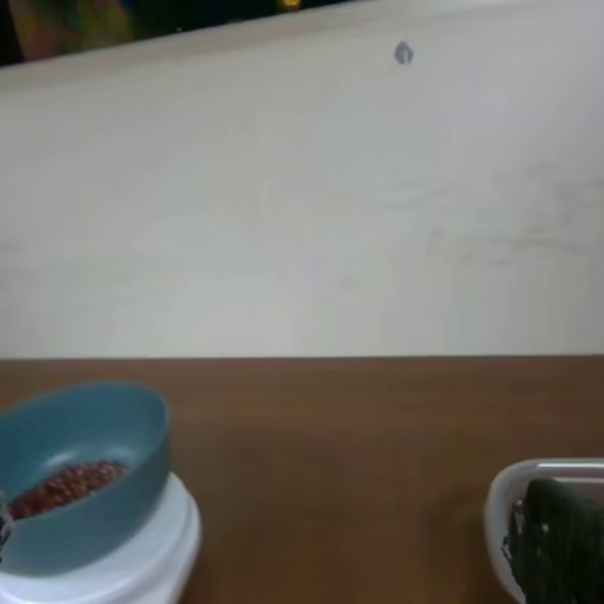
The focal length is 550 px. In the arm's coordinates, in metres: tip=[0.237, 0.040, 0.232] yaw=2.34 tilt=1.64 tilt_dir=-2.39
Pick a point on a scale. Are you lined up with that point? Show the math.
Scale: pixel (140, 576)
Where the gripper would land if lowered straight down: below the image
Gap right in the image: about -0.113 m
Gap up in the image: about 0.192 m
Image right, in the arm's axes = (cos(yaw), sin(yaw)) = (cos(2.34), sin(2.34)) = (-0.696, 0.718)
Image up, in the arm's axes = (-sin(yaw), cos(yaw)) = (-0.718, -0.696)
Move = gap right * image right + gap up * image up = -0.113 * (-0.696, 0.718) + 0.192 * (-0.718, -0.696) = (-0.059, -0.215) m
New position = tip + move = (0.237, 0.040) + (-0.059, -0.215) = (0.178, -0.175) m
Distance to move = sqrt((-0.059)^2 + (-0.215)^2) = 0.223 m
Lined up (within 0.02 m)? 0.223 >= 0.02, so no
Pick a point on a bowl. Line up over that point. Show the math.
Bowl: pixel (94, 421)
Where the gripper would land if lowered straight down: below the image
Gap right in the image: about -0.171 m
Gap up in the image: about 0.322 m
Image right, in the arm's axes = (cos(yaw), sin(yaw)) = (cos(2.34), sin(2.34)) = (-0.696, 0.718)
Image up, in the arm's axes = (-sin(yaw), cos(yaw)) = (-0.718, -0.696)
Move = gap right * image right + gap up * image up = -0.171 * (-0.696, 0.718) + 0.322 * (-0.718, -0.696) = (-0.112, -0.347) m
New position = tip + move = (0.237, 0.040) + (-0.112, -0.347) = (0.125, -0.307) m
Distance to move = sqrt((-0.112)^2 + (-0.347)^2) = 0.365 m
Lined up to begin with (within 0.02 m)? 0.365 >= 0.02, so no
